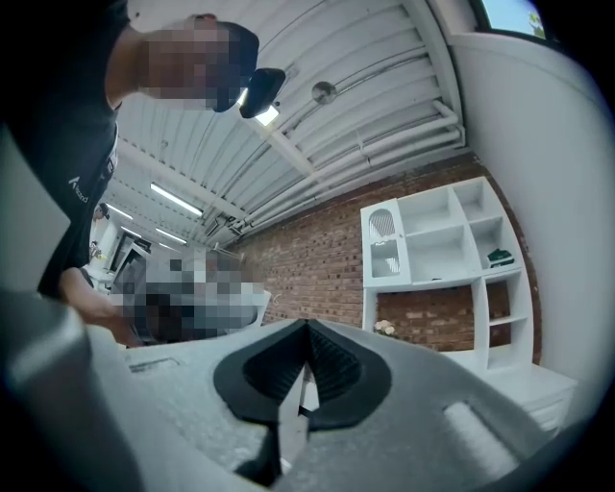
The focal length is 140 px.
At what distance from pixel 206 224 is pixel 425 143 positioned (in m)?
5.162

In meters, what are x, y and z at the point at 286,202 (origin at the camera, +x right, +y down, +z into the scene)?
(-0.366, -0.640, 2.215)

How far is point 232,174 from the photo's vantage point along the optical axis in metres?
2.238

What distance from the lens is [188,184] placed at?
2.281m

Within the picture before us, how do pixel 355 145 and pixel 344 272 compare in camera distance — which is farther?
pixel 355 145

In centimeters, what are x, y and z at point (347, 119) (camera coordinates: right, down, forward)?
(42.4, -140.7, 133.2)

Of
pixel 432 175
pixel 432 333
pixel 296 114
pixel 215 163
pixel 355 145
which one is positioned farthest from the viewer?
pixel 215 163

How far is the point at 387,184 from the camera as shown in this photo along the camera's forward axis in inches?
59.69

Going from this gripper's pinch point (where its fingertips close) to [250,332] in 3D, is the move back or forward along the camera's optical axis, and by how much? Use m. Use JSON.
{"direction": "back", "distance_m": 0.026}

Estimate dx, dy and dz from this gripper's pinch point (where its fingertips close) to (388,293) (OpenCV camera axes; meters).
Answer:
(0.650, 0.363, 0.963)

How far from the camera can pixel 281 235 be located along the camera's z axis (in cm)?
245.9

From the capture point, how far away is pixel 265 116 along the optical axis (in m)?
1.061

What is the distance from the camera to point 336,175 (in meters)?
1.669

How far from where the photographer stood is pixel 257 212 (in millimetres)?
2458

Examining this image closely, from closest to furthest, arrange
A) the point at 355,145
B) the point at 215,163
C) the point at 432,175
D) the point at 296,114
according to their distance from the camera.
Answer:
the point at 432,175
the point at 296,114
the point at 355,145
the point at 215,163

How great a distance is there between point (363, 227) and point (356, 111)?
1334mm

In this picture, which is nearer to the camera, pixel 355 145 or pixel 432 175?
pixel 432 175

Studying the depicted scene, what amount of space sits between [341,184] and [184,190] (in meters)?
3.390

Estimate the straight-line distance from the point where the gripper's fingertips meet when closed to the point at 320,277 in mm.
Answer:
1531

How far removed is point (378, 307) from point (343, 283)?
1.323 ft

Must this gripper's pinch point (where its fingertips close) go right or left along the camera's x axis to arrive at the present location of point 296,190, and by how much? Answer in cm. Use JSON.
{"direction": "left", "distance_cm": 18.1}

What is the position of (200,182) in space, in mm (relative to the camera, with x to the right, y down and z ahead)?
(-2225, -1235, 2402)

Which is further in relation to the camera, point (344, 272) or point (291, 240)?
point (291, 240)

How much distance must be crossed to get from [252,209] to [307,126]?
2179mm

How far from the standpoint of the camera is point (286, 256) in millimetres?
2138

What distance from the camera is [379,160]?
1343 millimetres

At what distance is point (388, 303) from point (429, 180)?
4.238 ft
